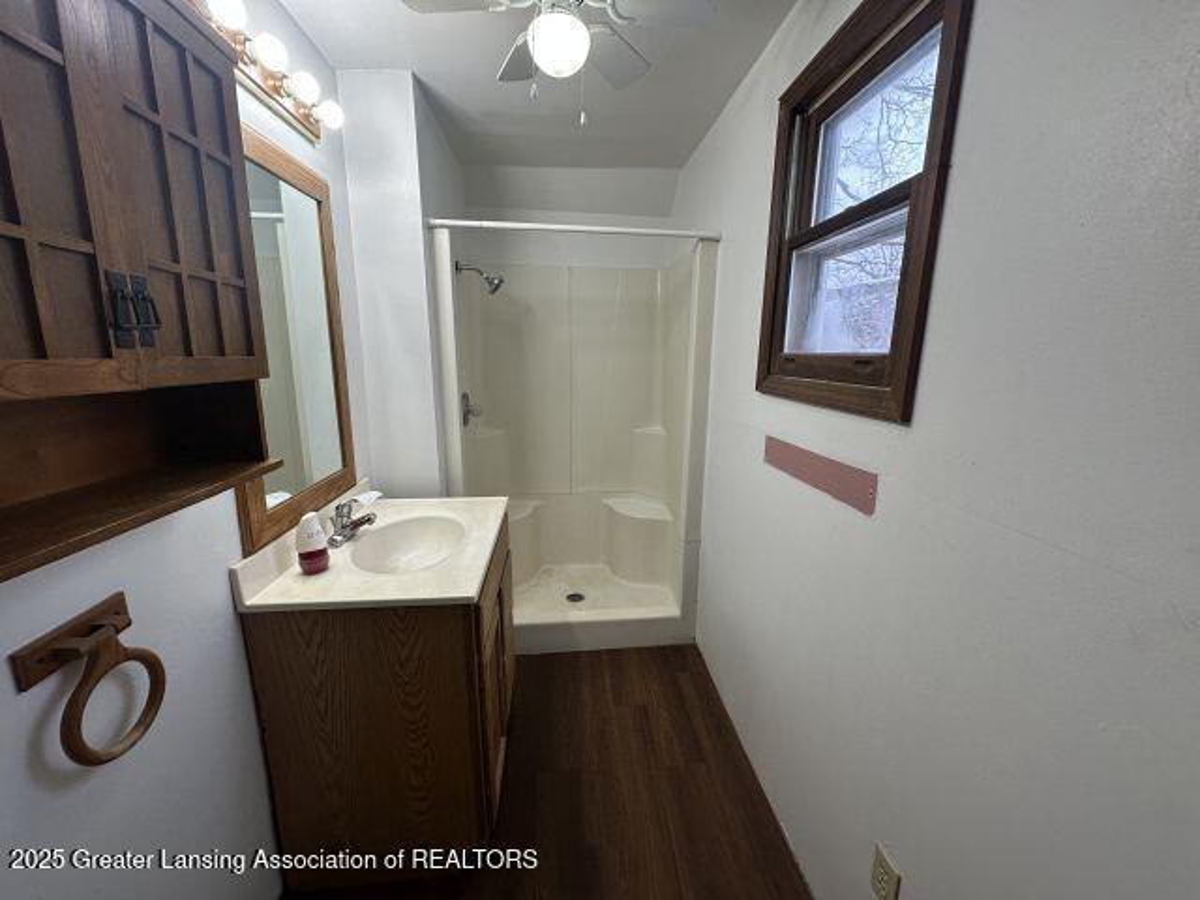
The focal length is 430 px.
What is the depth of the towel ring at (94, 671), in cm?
64.0
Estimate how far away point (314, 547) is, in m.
1.129
